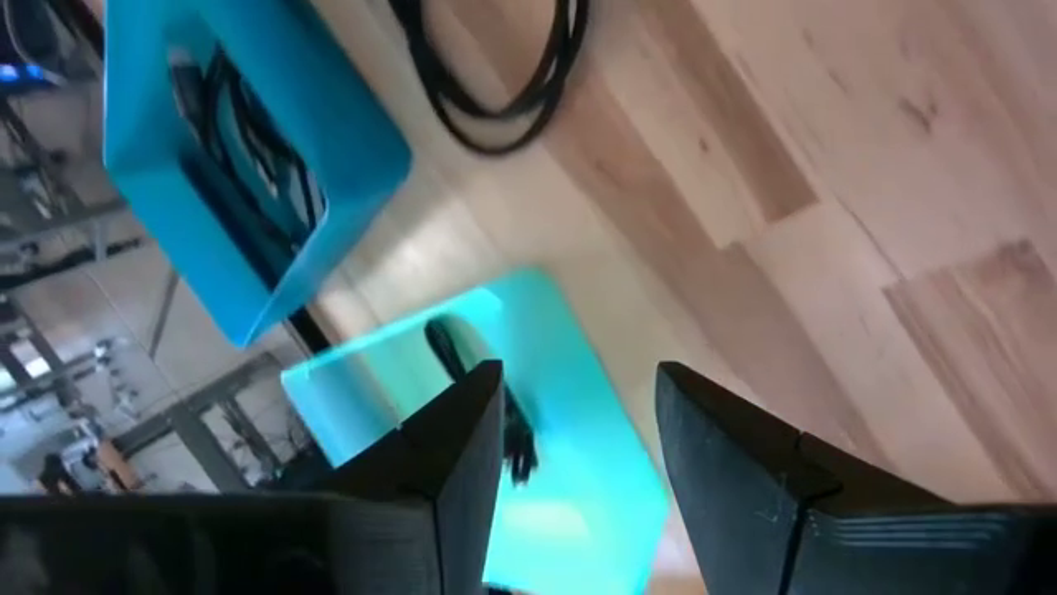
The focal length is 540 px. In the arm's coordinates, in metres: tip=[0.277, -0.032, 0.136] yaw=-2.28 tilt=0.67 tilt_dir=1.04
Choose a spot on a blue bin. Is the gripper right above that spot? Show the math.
Blue bin: at (336, 124)
Spot straight below the gripper: (778, 225)
Error right in the image ~ -0.211 m
Error up in the image ~ 0.027 m
Image right, in the arm's axes = (cos(yaw), sin(yaw)) = (cos(-2.28), sin(-2.28)) = (-0.651, -0.759)
Image up, in the arm's axes = (-sin(yaw), cos(yaw)) = (0.759, -0.651)
Move = error right * image right + error up * image up = -0.211 * (-0.651, -0.759) + 0.027 * (0.759, -0.651) = (0.158, 0.143) m
New position = tip + move = (0.277, -0.032) + (0.158, 0.143) = (0.435, 0.111) m
Length of the move = sqrt(0.158**2 + 0.143**2) = 0.213 m
Lined up (within 0.02 m)? 0.213 >= 0.02, so no
